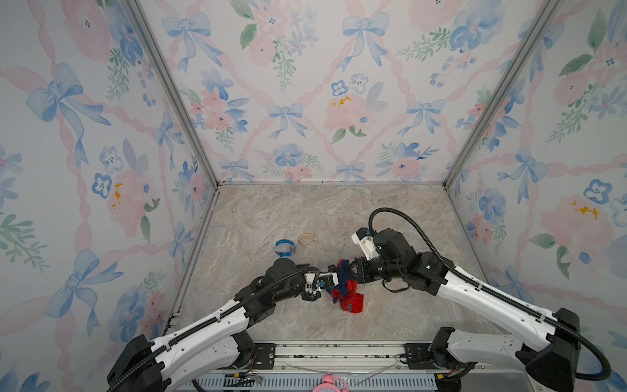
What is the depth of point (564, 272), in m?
0.67
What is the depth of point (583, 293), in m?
0.63
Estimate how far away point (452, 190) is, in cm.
125.1
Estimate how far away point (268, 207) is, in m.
1.14
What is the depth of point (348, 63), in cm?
85.4
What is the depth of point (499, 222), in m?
0.93
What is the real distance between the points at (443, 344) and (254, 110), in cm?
100.9
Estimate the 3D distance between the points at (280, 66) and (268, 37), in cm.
9.2
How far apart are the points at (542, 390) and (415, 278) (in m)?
0.60
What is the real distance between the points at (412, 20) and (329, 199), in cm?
72.3
